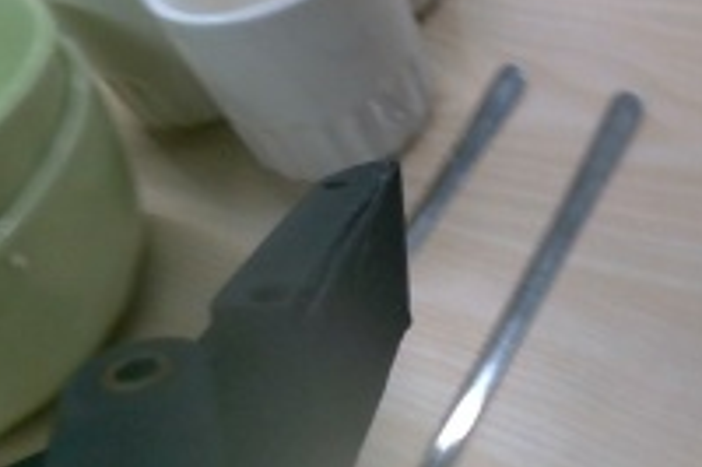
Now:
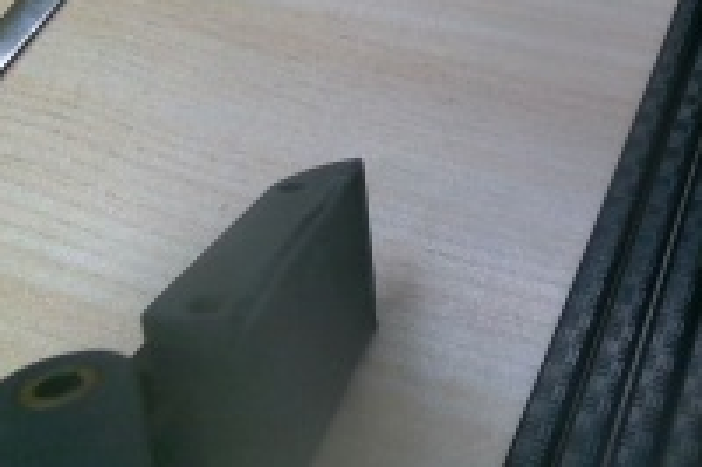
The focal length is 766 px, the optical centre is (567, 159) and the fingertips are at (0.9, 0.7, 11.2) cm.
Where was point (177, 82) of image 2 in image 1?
[637, 349]
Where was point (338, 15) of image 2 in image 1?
out of view
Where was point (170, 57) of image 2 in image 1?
[629, 330]
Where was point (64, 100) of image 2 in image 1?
[566, 358]
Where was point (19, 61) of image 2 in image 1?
[532, 328]
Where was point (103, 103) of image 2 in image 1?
[591, 362]
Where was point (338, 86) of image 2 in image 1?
out of view
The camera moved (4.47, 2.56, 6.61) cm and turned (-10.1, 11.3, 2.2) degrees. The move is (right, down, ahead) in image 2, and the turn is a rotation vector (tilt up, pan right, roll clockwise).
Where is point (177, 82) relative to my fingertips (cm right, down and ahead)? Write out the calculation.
In image 1: (637, 349)
Lens distortion: small
Without the rotation = (637, 349) rotated by (10.1, -11.3, -2.2) degrees = (490, 210)
Parallax in x = 490 - 177 = 313 px
Pixels from centre = 490 - 567 = -77 px
Depth = (focal length × move right - pixels from centre × move ahead) / parallax = (766 × 4.47 - (-77) × 6.61) / 313 = (3424.02 - (-508.97)) / 313 = 3932.99 / 313 = 12.6 cm
Right of the camera = (x - centre x) × depth / focal length = (177 - 567) × 12.6 / 766 = -6.4 cm
Down from the camera = (y - centre y) × depth / focal length = (82 - 159) × 12.6 / 766 = -1.3 cm
Offset = (right, down, depth) - fingertips = (-6.4, -1.3, 12.6) - (0.9, 0.7, 11.2) = (-7.3, -2.0, 1.4) cm
Between the fingers? no
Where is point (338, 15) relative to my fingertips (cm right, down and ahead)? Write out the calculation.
In image 1: out of view, so can't triangulate
Depth by eye ≈ 13.1 cm
Right of the camera = (x - centre x) × depth / focal length = (338 - 567) × 13.1 / 766 = -3.9 cm
Down from the camera = (y - centre y) × depth / focal length = (15 - 159) × 13.1 / 766 = -2.5 cm
Offset = (right, down, depth) - fingertips = (-3.9, -2.5, 13.1) - (0.9, 0.7, 11.2) = (-4.8, -3.2, 1.9) cm
Between the fingers? no
